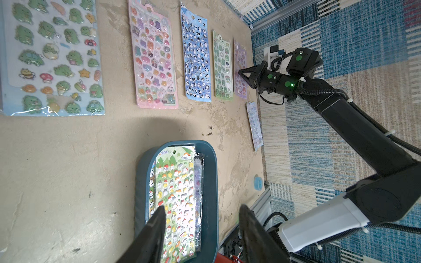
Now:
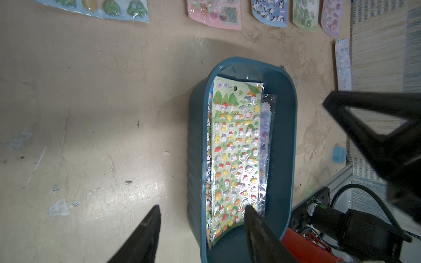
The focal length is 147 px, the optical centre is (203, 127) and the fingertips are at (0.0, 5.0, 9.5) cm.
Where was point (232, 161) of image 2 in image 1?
[173, 209]
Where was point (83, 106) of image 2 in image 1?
[37, 189]
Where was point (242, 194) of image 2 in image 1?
[182, 235]
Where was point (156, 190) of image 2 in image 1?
[103, 250]
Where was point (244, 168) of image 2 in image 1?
[183, 213]
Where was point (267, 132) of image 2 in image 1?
[200, 181]
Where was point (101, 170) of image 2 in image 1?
[49, 245]
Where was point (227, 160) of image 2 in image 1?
[168, 210]
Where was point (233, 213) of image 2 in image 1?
[175, 254]
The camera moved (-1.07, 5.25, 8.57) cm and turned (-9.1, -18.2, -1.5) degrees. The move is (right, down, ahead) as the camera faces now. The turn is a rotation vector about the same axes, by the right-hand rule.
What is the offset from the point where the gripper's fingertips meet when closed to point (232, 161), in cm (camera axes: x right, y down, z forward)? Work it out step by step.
In image 1: (173, 209)
Lens distortion: small, but non-square pixels can throw off triangulation
Depth ≈ 21.9 cm
Right of the camera ≈ 4.3 cm
Down from the camera ≈ 4.7 cm
Offset = (right, down, depth) − fingertips = (4.3, 4.7, 21.9) − (0.0, 5.0, 9.5) = (4.3, -0.3, 12.4) cm
Is that point where the fingertips would close? no
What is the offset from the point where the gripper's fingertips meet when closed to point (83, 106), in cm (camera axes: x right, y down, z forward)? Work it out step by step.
In image 1: (37, 189)
Lens distortion: small, but non-square pixels can throw off triangulation
Depth ≈ 14.9 cm
Right of the camera = (x − centre x) × depth / focal length = (83 − 203) × 14.9 / 147 = -12.2 cm
Down from the camera = (y − centre y) × depth / focal length = (106 − 127) × 14.9 / 147 = -2.1 cm
Offset = (right, down, depth) − fingertips = (-12.2, -2.1, 14.9) − (0.0, 5.0, 9.5) = (-12.2, -7.1, 5.4) cm
Is that point where the fingertips would close? no
